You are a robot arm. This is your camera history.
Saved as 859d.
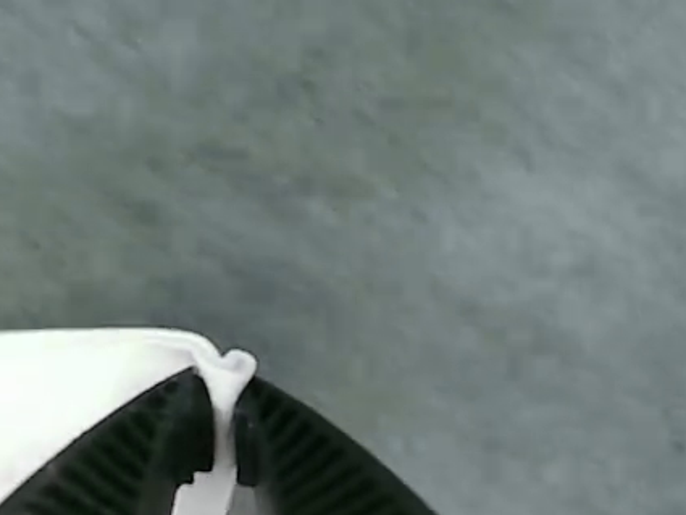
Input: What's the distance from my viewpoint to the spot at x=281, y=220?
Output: From the lens, the spot at x=281, y=220 is about 20 cm away.
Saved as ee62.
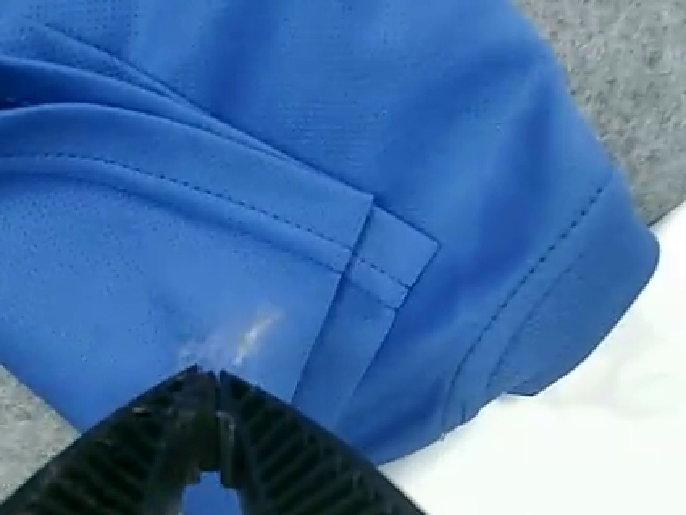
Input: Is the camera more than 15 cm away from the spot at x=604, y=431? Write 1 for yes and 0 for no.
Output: 1
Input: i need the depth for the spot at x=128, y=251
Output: In camera coordinates, the spot at x=128, y=251 has a depth of 16 cm.
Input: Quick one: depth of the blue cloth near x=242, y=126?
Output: The distance between the lens and the blue cloth near x=242, y=126 is 16 cm.
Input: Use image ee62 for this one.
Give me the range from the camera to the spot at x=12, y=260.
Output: The z-distance from the camera to the spot at x=12, y=260 is 15 cm.
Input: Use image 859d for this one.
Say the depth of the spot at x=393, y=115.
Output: The spot at x=393, y=115 sits 20 cm from the camera.
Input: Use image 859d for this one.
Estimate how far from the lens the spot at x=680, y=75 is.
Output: The distance from the camera to the spot at x=680, y=75 is 22 cm.
